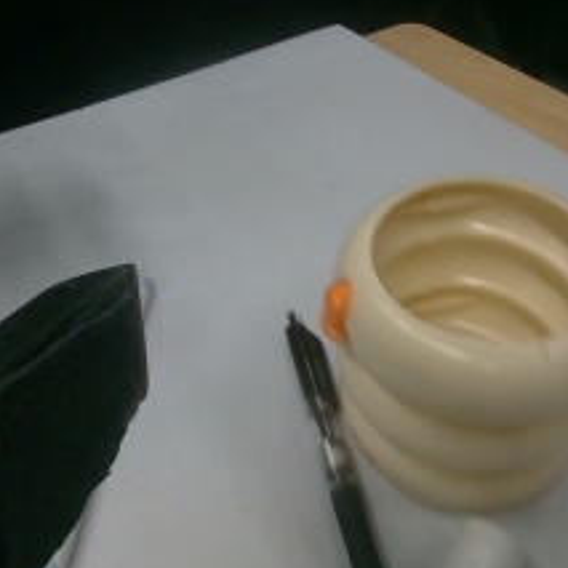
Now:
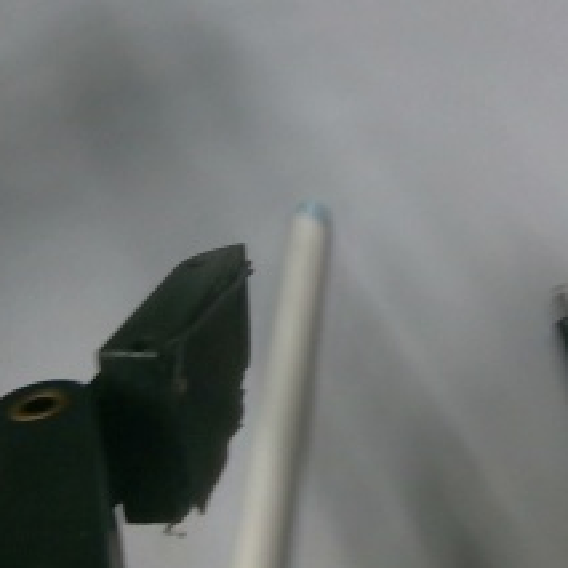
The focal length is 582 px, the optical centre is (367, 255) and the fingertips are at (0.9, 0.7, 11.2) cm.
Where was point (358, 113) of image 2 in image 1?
[182, 226]
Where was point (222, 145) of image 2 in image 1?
[87, 252]
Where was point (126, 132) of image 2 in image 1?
[21, 248]
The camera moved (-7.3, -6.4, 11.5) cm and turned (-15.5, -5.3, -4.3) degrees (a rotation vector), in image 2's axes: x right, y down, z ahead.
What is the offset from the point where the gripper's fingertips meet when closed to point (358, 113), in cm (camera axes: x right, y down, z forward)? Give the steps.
Same point in image 1: (182, 226)
Lens distortion: small
Corrected for the turn = (182, 226) rotated by (15.5, 5.3, 4.3) degrees = (240, 52)
Parallax in x = 240 - 358 = -118 px
Pixels from centre = 240 - 367 = -127 px
Depth = (focal length · move right - pixels from centre · move ahead) / parallax = (582 · (-7.3) - (-127) · 11.5) / (-118) = (-4248.6 - (-1460.5)) / (-118) = -2788.1 / (-118) = 23.6 cm
Right of the camera = (x - centre x) · depth / focal length = (358 - 367) · 23.6 / 582 = -0.4 cm
Down from the camera = (y - centre y) · depth / focal length = (113 - 255) · 23.6 / 582 = -5.8 cm
From the fingertips = (right, down, depth) - fingertips = (-0.4, -5.8, 23.6) - (0.9, 0.7, 11.2) = (-1.3, -6.5, 12.4) cm
Between the fingers? no
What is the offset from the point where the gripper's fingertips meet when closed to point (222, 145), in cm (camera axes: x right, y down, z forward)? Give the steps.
Same point in image 1: (87, 252)
Lens distortion: small
Corrected for the turn = (87, 252) rotated by (15.5, 5.3, 4.3) degrees = (147, 74)
Parallax in x = 147 - 222 = -75 px
Pixels from centre = 147 - 367 = -220 px
Depth = (focal length · move right - pixels from centre · move ahead) / parallax = (582 · (-7.3) - (-220) · 11.5) / (-75) = (-4248.6 - (-2530)) / (-75) = -1718.6 / (-75) = 22.9 cm
Right of the camera = (x - centre x) · depth / focal length = (222 - 367) · 22.9 / 582 = -5.7 cm
Down from the camera = (y - centre y) · depth / focal length = (145 - 255) · 22.9 / 582 = -4.3 cm
From the fingertips = (right, down, depth) - fingertips = (-5.7, -4.3, 22.9) - (0.9, 0.7, 11.2) = (-6.6, -5.0, 11.7) cm
Between the fingers? no
